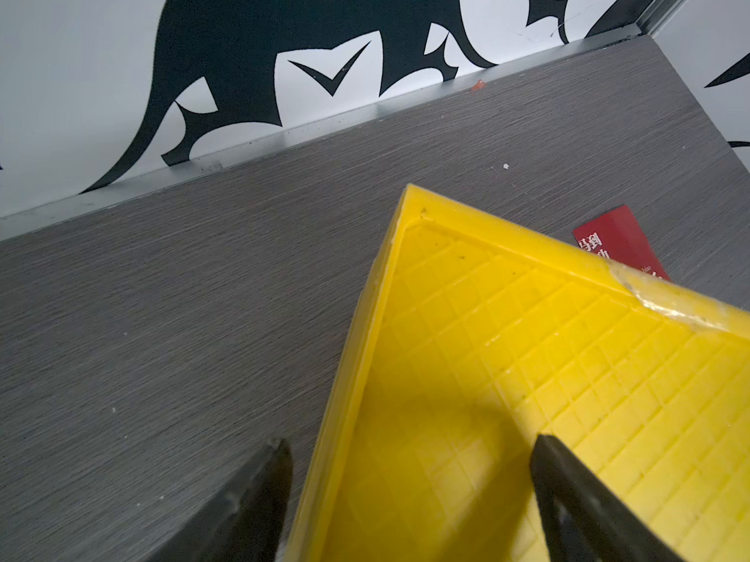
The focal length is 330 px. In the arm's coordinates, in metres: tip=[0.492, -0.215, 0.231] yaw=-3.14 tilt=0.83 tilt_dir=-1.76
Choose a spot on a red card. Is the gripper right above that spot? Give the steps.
Red card: at (610, 235)
Going straight down, the gripper lands at: (405, 456)
Gap right in the picture ≈ 0.306 m
Gap up in the picture ≈ 0.191 m
Picture right, in the arm's axes = (cos(yaw), sin(yaw)) = (cos(-3.14), sin(-3.14)) = (-1.000, -0.002)
Picture up, in the arm's axes = (-sin(yaw), cos(yaw)) = (0.002, -1.000)
Move = gap right × picture right + gap up × picture up = 0.306 × (-1.000, -0.002) + 0.191 × (0.002, -1.000) = (-0.306, -0.192) m
Goal = tip + move = (0.492, -0.215) + (-0.306, -0.192) = (0.186, -0.407) m
Length of the move = √((-0.306)² + (-0.192)²) = 0.361 m
Lined up (within 0.02 m)? 0.361 ≥ 0.02, so no
